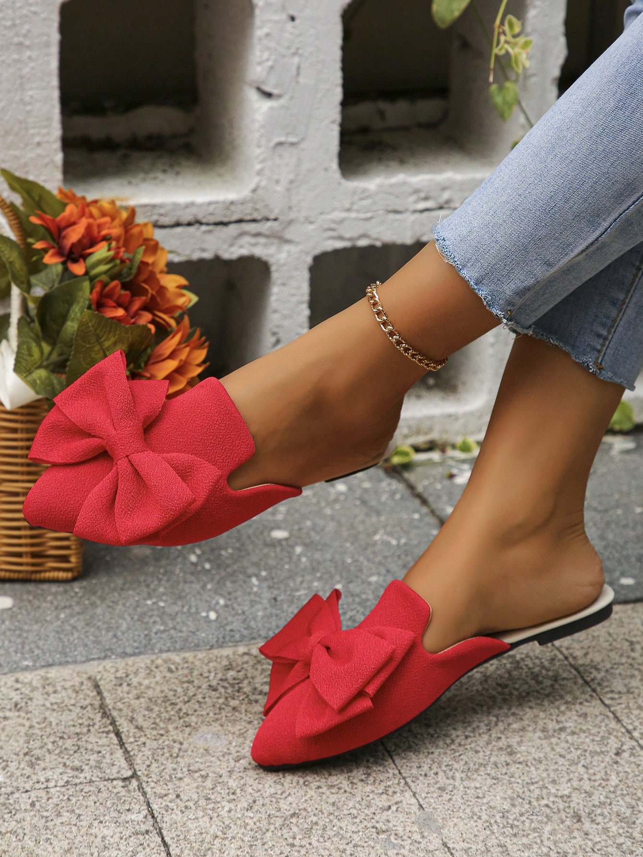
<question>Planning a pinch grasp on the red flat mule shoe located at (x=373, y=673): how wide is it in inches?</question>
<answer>3.6 inches.</answer>
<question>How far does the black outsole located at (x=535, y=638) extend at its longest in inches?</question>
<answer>9.9 inches.</answer>
